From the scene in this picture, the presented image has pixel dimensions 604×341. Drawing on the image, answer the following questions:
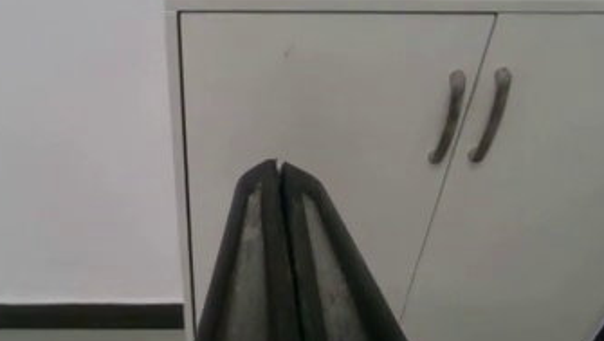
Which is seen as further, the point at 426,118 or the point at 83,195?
the point at 83,195

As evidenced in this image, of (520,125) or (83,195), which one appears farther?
(83,195)

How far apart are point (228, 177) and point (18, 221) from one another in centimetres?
49.7

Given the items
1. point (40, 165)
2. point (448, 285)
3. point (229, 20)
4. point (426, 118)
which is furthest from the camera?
point (40, 165)

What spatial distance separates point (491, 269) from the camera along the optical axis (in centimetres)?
61.0

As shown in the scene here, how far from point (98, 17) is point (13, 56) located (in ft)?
0.386

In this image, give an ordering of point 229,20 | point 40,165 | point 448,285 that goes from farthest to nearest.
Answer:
point 40,165
point 448,285
point 229,20

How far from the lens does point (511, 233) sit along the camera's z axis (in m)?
0.581

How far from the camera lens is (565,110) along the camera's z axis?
0.498 m

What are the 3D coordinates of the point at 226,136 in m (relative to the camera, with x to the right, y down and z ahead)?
(-0.060, -0.026, 0.458)

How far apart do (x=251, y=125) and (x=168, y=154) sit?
0.351 m

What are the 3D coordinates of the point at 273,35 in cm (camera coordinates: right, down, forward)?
(-2.2, -9.3, 41.4)

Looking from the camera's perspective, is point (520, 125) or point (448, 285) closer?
point (520, 125)

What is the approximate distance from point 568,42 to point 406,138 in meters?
0.131

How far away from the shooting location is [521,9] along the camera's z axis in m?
0.438

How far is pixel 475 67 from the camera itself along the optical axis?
0.461 metres

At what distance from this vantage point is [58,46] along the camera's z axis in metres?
0.668

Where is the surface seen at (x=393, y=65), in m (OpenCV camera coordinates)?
(0.065, -0.075, 0.447)

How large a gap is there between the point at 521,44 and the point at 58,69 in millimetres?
505

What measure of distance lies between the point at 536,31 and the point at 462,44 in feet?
0.173

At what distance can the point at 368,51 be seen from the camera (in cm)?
43.7

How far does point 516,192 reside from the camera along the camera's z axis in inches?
21.54

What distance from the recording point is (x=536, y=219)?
57.2 cm
